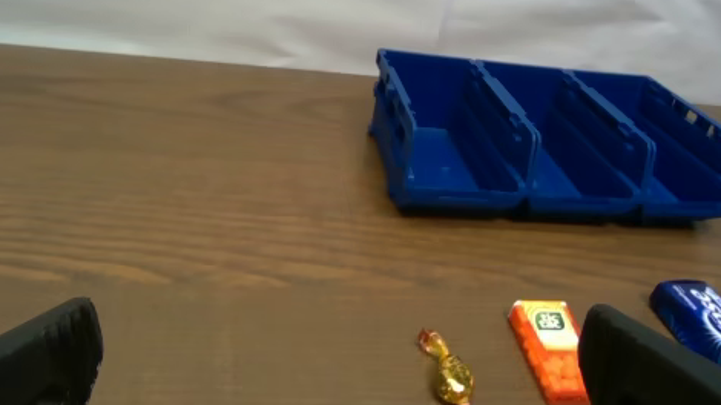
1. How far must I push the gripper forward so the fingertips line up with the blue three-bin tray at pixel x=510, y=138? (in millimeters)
300 mm more.
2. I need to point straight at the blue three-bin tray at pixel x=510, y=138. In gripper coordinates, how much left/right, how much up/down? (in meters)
The gripper should go 0.126 m to the right and 0.097 m down.
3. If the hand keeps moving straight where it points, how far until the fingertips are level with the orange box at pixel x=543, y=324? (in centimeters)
About 16.2 cm along the axis.
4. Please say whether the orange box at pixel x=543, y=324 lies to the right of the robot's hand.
yes
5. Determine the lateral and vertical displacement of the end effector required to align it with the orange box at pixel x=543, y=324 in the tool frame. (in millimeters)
To line the gripper up with the orange box at pixel x=543, y=324 in its own frame, it should move 122 mm to the right and 158 mm down.
